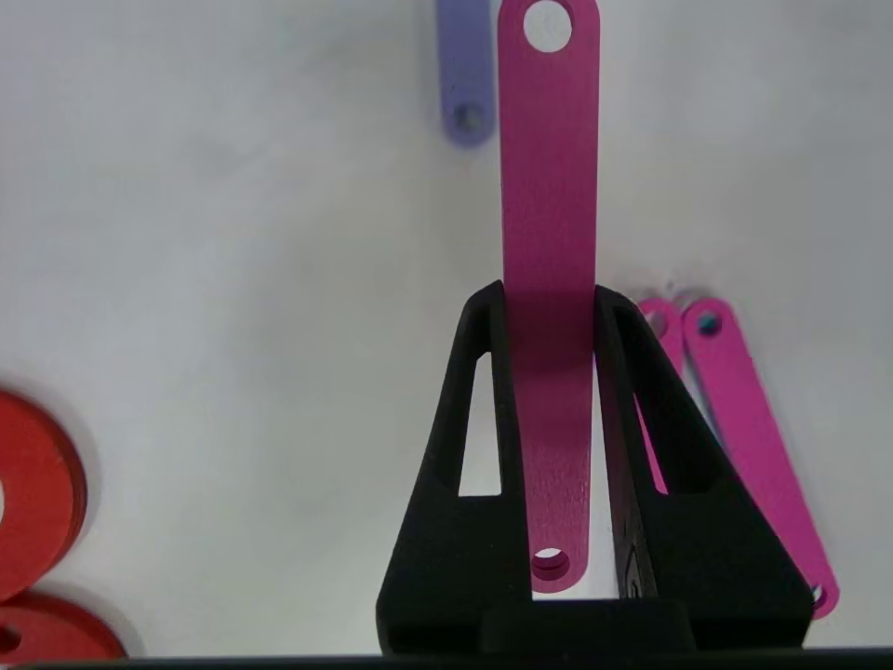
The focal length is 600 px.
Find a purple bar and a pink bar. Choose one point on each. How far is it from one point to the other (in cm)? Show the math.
Purple bar: at (464, 74), depth ~ 19.7 cm
Pink bar: at (548, 186), depth ~ 11.4 cm
Difference across the image ~ 6.1 cm
Depth difference = 19.7 - 11.4 = 8.3 cm
Total distance = sqrt(difference across the image**2 + depth difference**2) = sqrt(6.1**2 + 8.3**2) = 10.3 cm
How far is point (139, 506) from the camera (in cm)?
19.8
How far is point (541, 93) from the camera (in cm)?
10.8
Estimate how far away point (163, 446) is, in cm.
19.8
